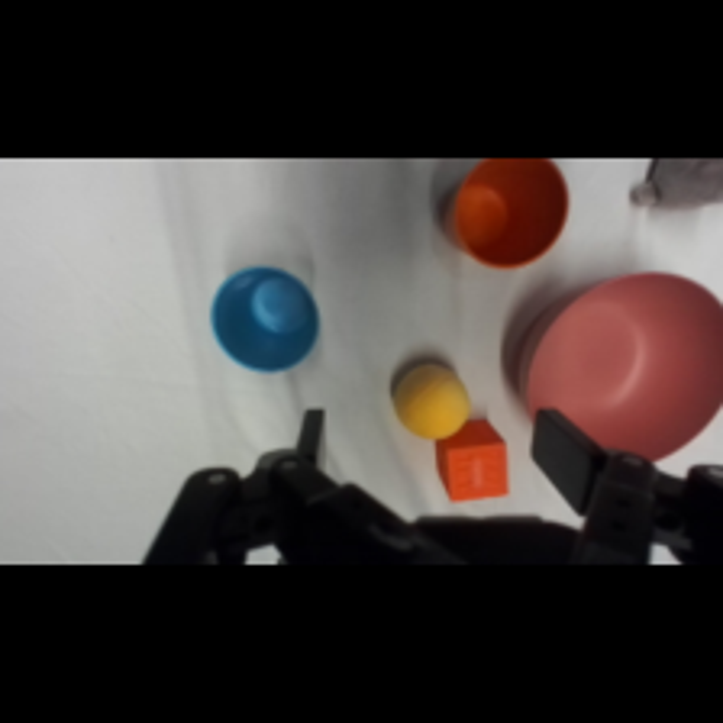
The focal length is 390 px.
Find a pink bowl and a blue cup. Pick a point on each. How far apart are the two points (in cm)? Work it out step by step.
Pink bowl: pixel (637, 363), depth ~ 38.3 cm
Blue cup: pixel (266, 321), depth ~ 36.3 cm
Offset across the image ~ 36.1 cm
Depth offset = 38.3 - 36.3 = 2.0 cm
Total distance = sqrt(offset across the image**2 + depth offset**2) = sqrt(36.1**2 + 2.0**2) = 36.2 cm
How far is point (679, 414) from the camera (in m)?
0.356
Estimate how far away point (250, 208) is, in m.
0.337
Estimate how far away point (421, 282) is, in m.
0.359
